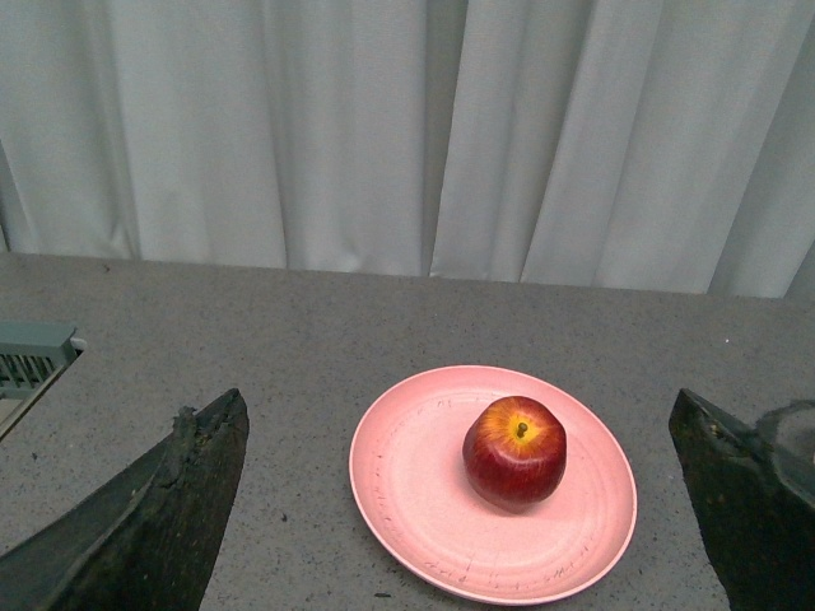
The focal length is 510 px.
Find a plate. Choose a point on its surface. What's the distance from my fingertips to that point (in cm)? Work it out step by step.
Where the fingertips would meet: at (458, 405), depth ~ 10.2 cm
Plate: at (488, 554), depth ~ 36.8 cm
Ahead = object depth - fingertip depth = 36.8 - 10.2 = 26.6 cm
Right of the fingertips ~ 4.9 cm
Down from the fingertips ~ 15.7 cm
Total distance = sqrt(ahead**2 + right**2 + down**2) = sqrt(26.6**2 + 4.9**2 + 15.7**2) = 31.3 cm
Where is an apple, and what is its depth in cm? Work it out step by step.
Location: (513, 451)
Opposite edges: (478, 491), (553, 417)
Apparent size = sqrt((553 - 478)**2 + (491 - 417)**2) = 105 px
Actual size ~ 7.9 cm
Depth = focal length * actual size / apparent size = 510 * 7.9 / 105 = 38.4 cm
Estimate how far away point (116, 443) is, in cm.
43.9
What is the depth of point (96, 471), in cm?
41.4
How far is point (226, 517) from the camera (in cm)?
9.0
